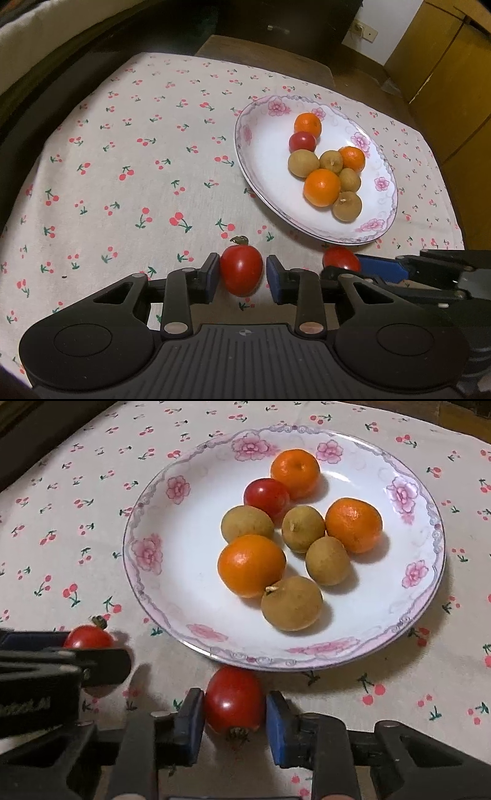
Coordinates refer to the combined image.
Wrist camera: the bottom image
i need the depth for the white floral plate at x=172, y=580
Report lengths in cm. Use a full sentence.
In camera coordinates, the white floral plate at x=172, y=580 has a depth of 20.3 cm.
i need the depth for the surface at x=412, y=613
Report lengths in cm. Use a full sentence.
In camera coordinates, the surface at x=412, y=613 has a depth of 15.2 cm.
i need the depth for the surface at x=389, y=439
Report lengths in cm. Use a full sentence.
In camera coordinates, the surface at x=389, y=439 has a depth of 27.1 cm.
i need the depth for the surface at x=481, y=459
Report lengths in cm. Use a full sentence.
In camera coordinates, the surface at x=481, y=459 has a depth of 24.6 cm.
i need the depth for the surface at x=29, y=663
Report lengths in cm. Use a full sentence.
In camera coordinates, the surface at x=29, y=663 has a depth of 10.3 cm.
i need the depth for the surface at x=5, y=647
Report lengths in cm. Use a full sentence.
In camera coordinates, the surface at x=5, y=647 has a depth of 15.0 cm.
